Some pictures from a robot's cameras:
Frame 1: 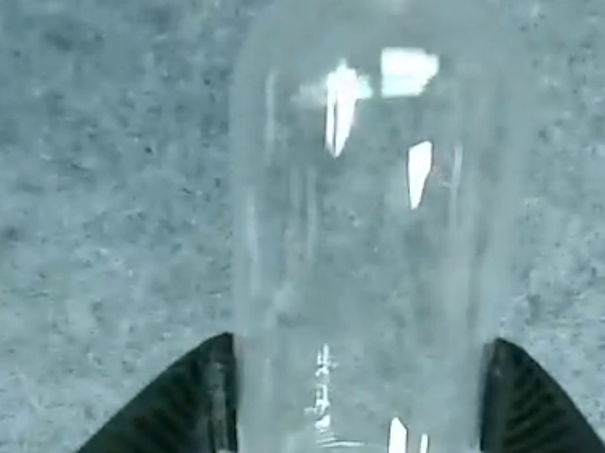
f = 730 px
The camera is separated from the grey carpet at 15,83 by 157 millimetres.
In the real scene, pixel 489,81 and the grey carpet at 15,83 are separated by 98 millimetres, point to point.
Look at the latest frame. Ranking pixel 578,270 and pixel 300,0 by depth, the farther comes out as pixel 578,270.
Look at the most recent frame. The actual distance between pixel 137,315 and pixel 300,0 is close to 83 millimetres.
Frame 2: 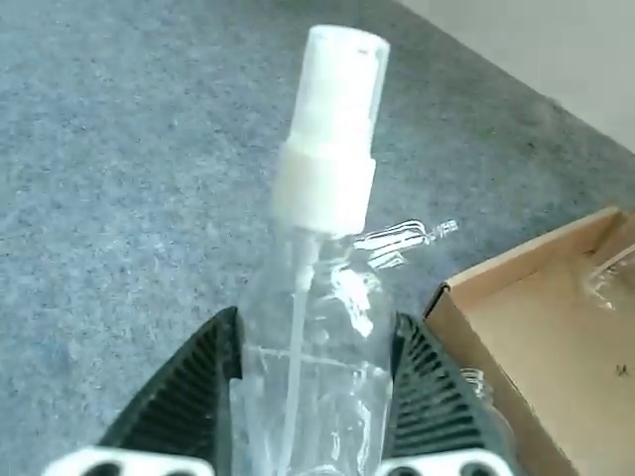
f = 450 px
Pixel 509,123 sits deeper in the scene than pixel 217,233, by 110 millimetres.
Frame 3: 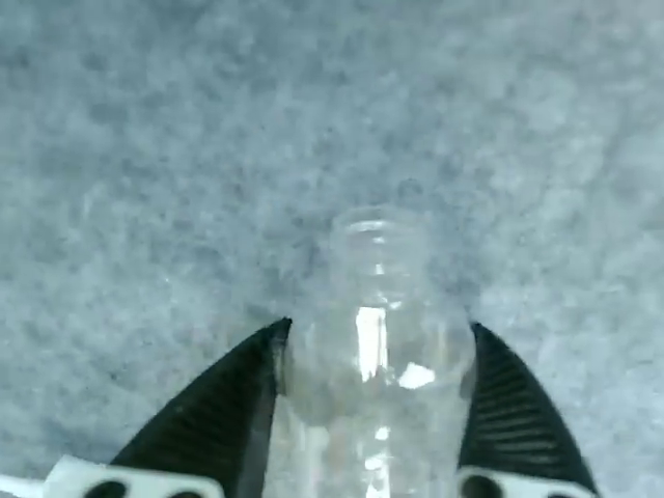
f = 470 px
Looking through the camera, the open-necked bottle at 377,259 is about 109 millimetres away.
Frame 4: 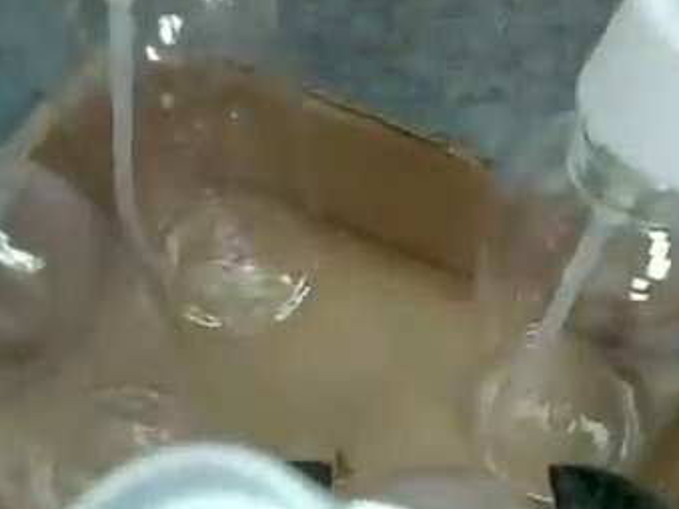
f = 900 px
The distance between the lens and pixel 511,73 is 251 millimetres.
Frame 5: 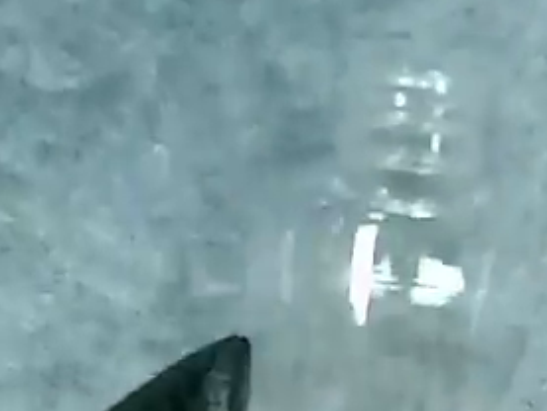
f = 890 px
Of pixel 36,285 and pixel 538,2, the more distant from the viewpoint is pixel 36,285.
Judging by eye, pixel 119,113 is 139 millimetres from the camera.
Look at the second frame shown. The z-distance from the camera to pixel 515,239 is 324 millimetres.
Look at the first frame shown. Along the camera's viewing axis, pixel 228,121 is 158 millimetres out.
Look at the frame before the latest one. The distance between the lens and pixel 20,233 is 121 millimetres.
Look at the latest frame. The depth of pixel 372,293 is 149 millimetres.
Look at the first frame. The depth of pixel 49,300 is 176 millimetres.
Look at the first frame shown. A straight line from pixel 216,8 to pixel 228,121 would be 23 millimetres long.
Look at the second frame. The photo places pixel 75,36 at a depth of 418 millimetres.
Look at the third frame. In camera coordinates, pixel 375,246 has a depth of 109 millimetres.
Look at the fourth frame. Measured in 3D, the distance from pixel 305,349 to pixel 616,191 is 112 millimetres.
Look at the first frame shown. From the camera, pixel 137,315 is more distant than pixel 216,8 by 27 millimetres.
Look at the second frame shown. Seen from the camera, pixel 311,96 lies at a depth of 99 millimetres.
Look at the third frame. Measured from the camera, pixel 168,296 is 123 millimetres away.
